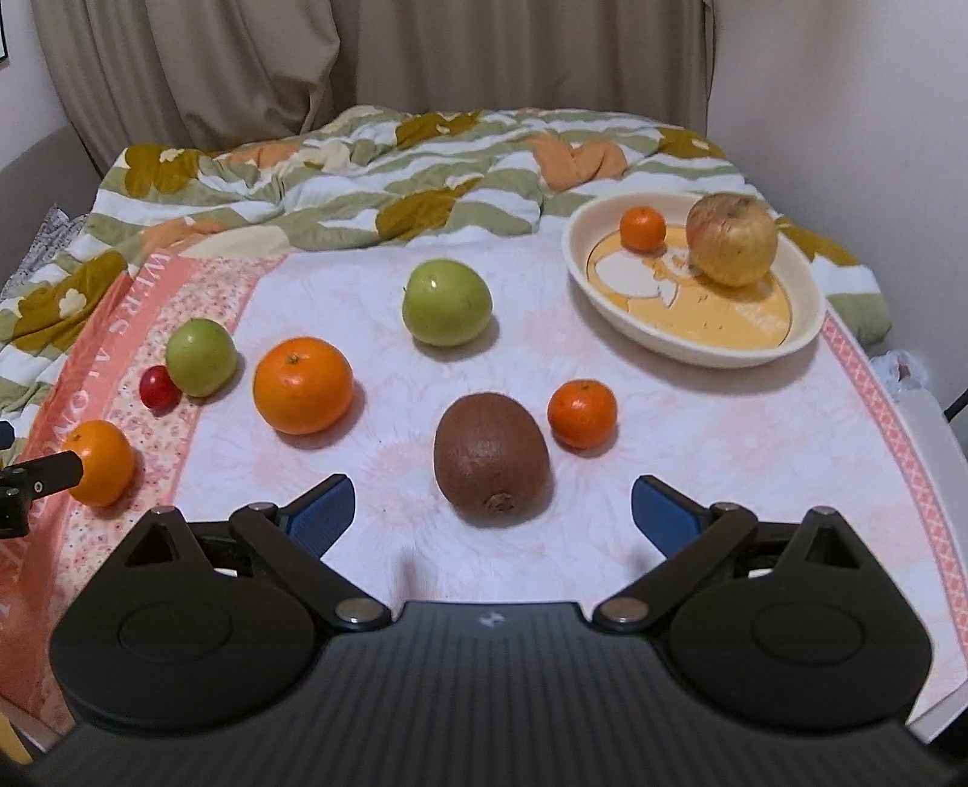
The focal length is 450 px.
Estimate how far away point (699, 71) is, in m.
1.043
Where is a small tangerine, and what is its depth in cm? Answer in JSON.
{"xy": [643, 229], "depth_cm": 32.5}
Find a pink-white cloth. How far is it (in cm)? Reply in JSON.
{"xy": [696, 436], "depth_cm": 23.4}
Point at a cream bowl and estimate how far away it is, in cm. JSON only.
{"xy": [787, 345], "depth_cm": 22.9}
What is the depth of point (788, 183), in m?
0.855
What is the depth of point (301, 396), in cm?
22.6
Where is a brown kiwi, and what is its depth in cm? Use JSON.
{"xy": [492, 457], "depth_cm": 19.4}
